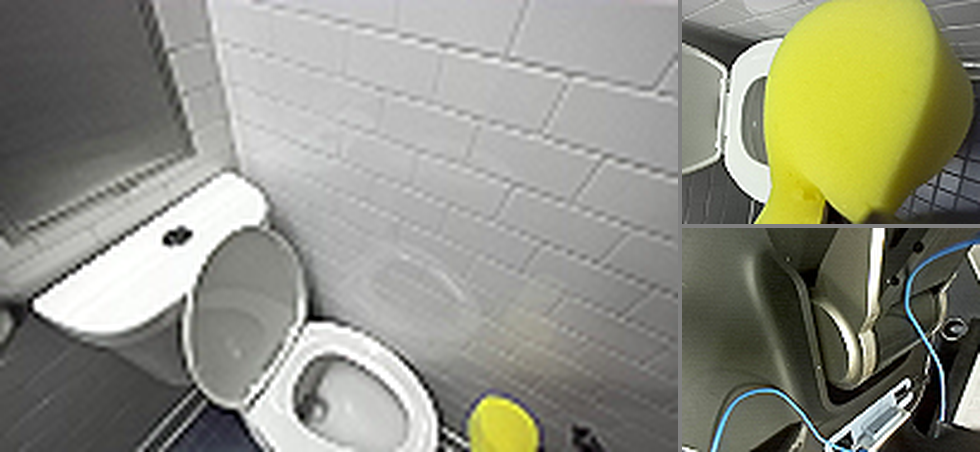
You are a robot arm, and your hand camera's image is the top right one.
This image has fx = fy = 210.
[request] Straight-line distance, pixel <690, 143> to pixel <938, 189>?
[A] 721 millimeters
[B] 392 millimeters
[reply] A
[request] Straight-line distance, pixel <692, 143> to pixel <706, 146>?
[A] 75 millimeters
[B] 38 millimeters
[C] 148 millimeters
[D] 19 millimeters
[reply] B
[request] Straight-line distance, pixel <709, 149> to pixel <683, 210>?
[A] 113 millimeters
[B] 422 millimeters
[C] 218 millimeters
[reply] B
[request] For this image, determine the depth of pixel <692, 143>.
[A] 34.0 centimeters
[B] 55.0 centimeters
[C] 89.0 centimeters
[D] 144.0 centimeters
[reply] B
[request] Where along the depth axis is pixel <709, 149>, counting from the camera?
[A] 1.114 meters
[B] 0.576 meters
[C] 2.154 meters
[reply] B
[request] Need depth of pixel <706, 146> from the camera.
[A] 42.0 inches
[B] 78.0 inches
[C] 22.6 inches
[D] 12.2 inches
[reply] C
